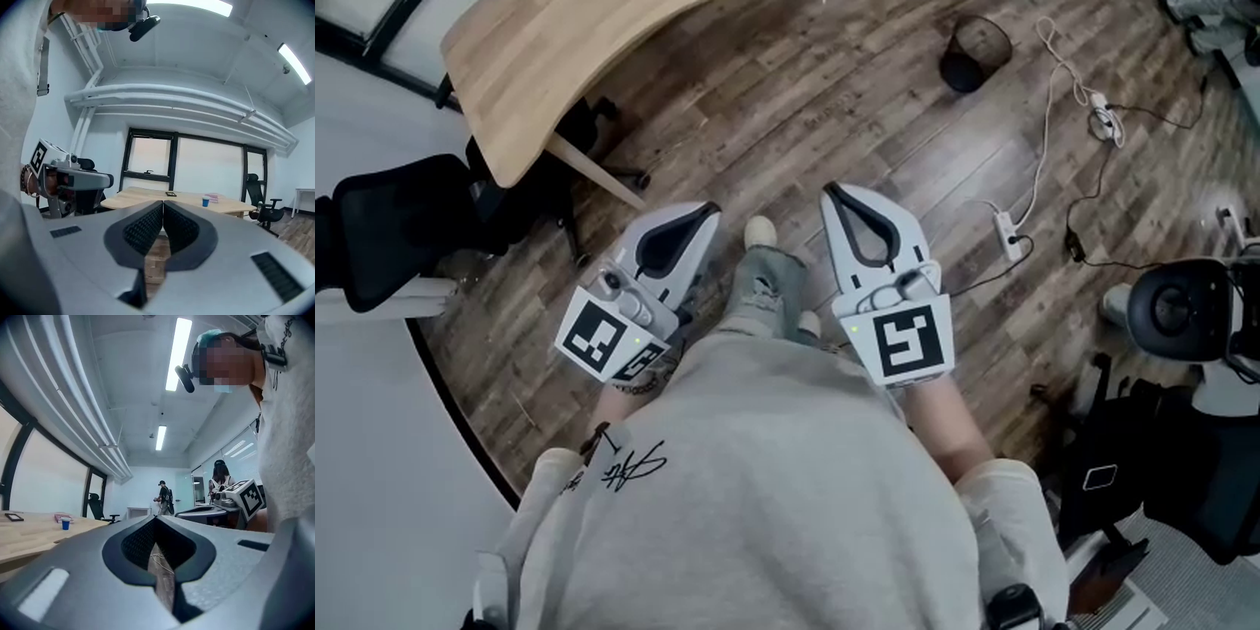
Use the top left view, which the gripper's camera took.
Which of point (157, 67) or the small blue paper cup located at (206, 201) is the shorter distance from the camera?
the small blue paper cup located at (206, 201)
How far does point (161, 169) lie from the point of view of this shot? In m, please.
1.70 m
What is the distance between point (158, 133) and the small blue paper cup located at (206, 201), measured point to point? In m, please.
1.37 m
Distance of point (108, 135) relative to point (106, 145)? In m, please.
0.17 m
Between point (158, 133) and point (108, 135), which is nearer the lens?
point (108, 135)
